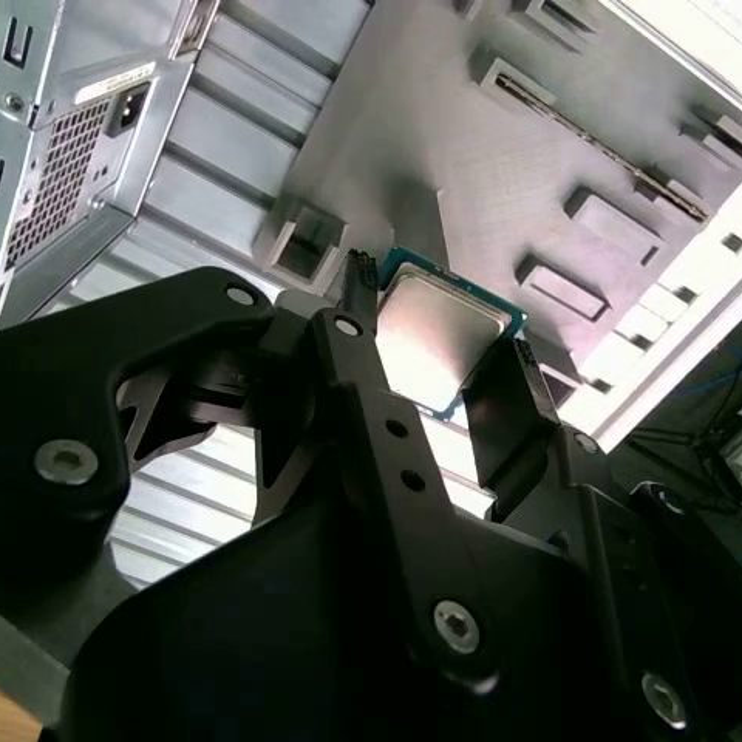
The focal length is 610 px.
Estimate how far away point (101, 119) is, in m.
0.259
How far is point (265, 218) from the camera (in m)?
0.354
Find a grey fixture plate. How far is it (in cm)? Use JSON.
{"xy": [407, 116], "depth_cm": 31.8}
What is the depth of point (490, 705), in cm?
6.1
